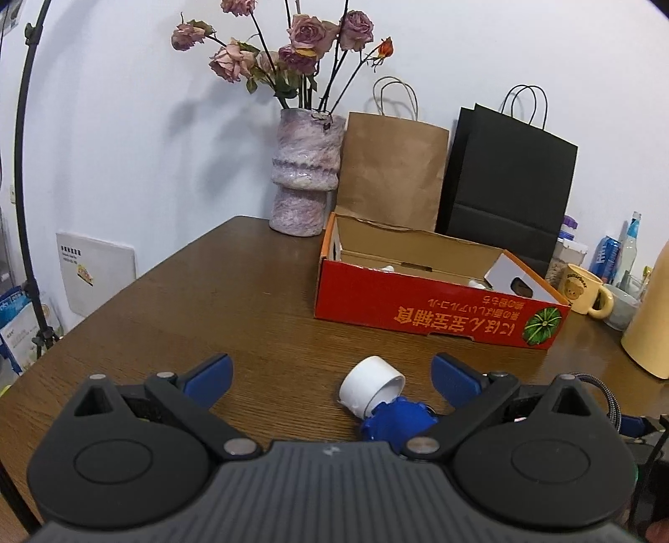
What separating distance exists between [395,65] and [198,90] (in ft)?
1.503

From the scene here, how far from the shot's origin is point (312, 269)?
0.468 m

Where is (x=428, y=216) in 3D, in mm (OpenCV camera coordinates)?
(188, -124, 589)

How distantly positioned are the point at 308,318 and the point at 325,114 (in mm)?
365

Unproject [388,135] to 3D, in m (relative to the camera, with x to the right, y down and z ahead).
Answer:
(0.108, -0.278, 0.558)

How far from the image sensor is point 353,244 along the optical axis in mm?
536

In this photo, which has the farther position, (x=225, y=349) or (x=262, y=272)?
(x=262, y=272)

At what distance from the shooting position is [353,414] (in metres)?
0.224

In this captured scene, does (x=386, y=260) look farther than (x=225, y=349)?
Yes

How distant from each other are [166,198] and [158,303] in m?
0.528

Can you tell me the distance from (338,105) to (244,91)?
0.220 meters

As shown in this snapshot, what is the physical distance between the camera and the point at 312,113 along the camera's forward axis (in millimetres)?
484

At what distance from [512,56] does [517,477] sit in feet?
2.600

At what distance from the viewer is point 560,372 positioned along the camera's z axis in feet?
0.997

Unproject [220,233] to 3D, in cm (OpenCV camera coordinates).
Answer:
(-20.7, -8.3, 54.7)

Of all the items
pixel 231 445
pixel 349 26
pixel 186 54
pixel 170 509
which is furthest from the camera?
pixel 186 54

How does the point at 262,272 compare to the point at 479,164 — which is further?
the point at 479,164

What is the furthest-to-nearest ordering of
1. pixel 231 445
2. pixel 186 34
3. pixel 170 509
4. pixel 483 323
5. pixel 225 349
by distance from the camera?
1. pixel 186 34
2. pixel 483 323
3. pixel 225 349
4. pixel 231 445
5. pixel 170 509

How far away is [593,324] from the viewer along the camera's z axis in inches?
17.88

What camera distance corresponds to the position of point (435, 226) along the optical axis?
599mm

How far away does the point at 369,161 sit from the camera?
580 mm

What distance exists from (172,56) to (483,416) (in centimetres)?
89.1

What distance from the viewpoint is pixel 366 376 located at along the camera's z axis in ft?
0.686
